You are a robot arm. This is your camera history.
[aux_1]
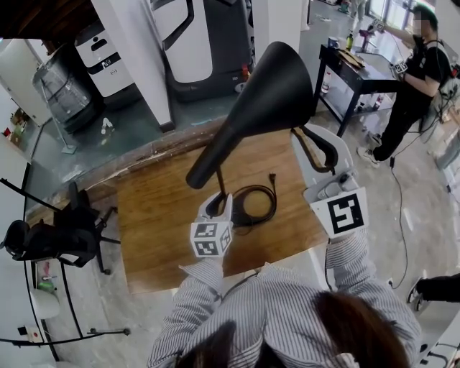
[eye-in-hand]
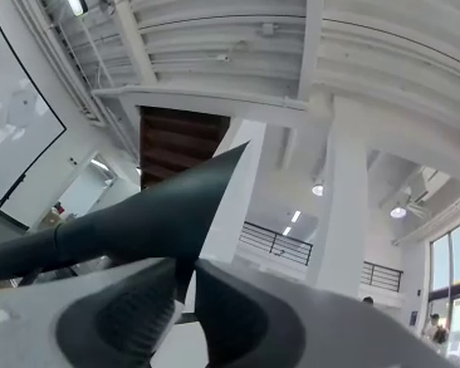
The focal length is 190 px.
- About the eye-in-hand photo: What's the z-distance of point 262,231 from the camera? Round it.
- 702 cm
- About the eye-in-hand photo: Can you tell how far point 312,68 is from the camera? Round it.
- 126 cm
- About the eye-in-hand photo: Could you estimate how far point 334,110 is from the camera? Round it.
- 144 cm
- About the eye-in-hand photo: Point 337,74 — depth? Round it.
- 138 cm
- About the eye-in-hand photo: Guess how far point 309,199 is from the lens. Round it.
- 664 cm
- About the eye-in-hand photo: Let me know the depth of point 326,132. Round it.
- 159 cm
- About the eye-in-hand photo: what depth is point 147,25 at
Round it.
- 142 cm
